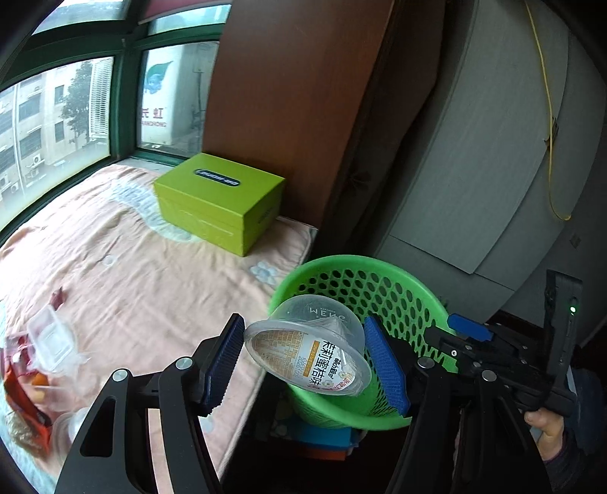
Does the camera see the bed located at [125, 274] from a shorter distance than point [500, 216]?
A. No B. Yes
B
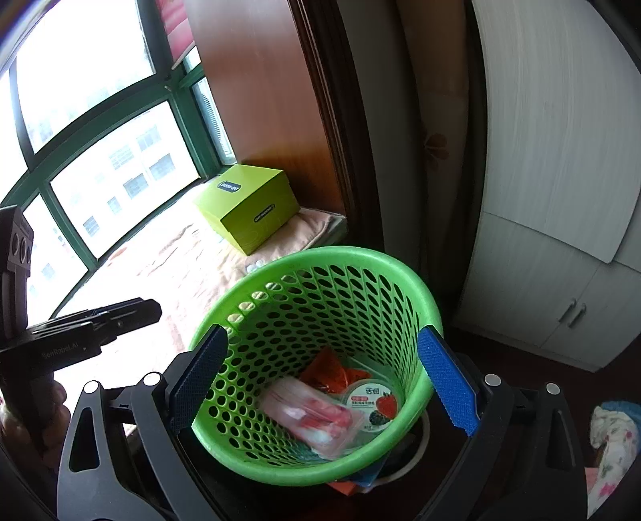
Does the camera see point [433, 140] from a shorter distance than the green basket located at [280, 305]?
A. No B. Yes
A
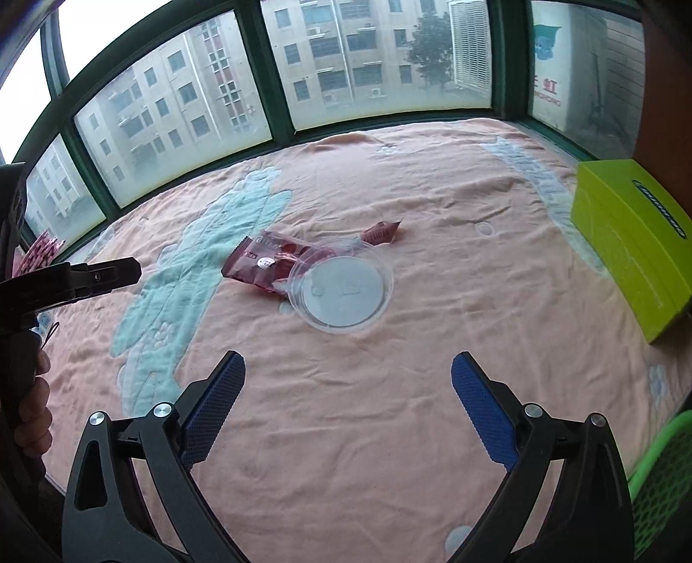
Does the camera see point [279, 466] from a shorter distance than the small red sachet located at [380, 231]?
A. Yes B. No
A
